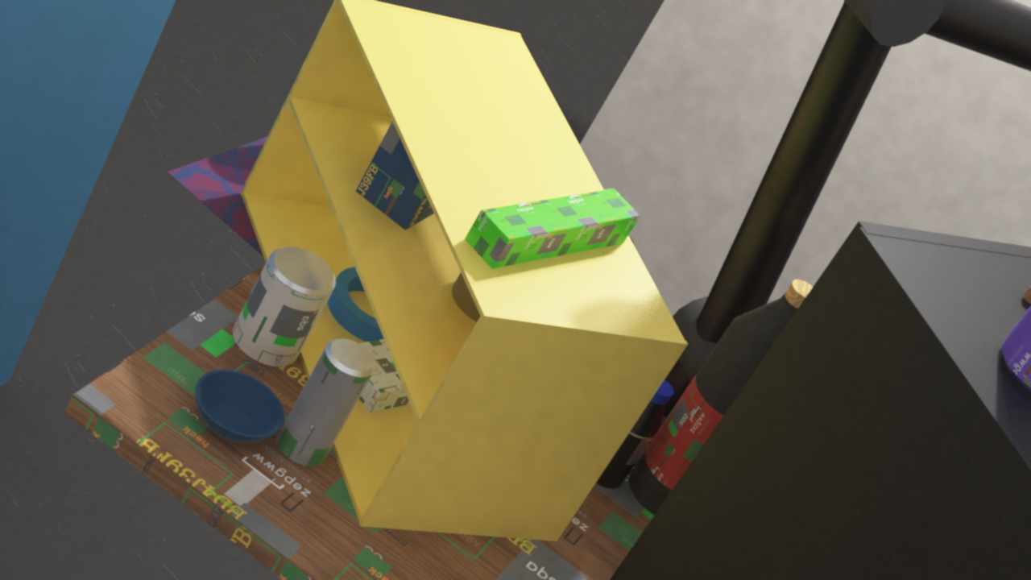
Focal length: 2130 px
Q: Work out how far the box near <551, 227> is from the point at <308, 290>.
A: around 0.3 m
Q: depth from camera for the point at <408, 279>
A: around 2.2 m
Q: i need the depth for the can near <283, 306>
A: around 2.2 m
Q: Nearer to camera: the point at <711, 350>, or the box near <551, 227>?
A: the box near <551, 227>
